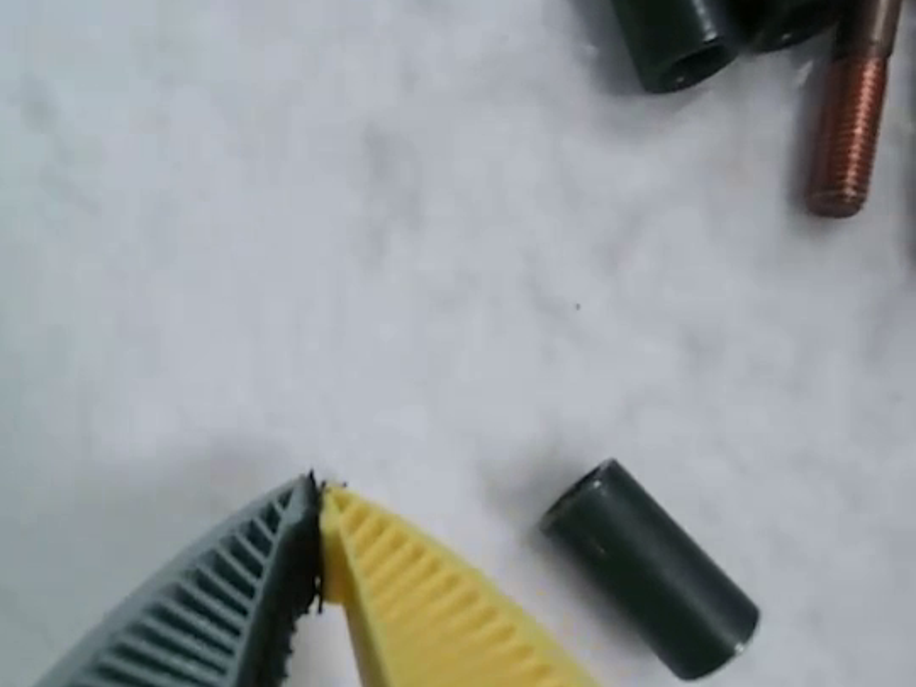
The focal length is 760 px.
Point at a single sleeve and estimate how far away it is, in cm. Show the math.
Position in the image: (648, 569)
Edge pixels: (619, 604), (690, 536)
Size in pixels = √((690 - 619)² + (604 - 536)²) = 98 px
Real size ≈ 1.6 cm
Depth = focal length · real size / size in pixels = 760 · 1.6 / 98 = 12.4 cm
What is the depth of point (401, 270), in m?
0.149
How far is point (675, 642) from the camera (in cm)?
12.2
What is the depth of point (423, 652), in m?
0.092
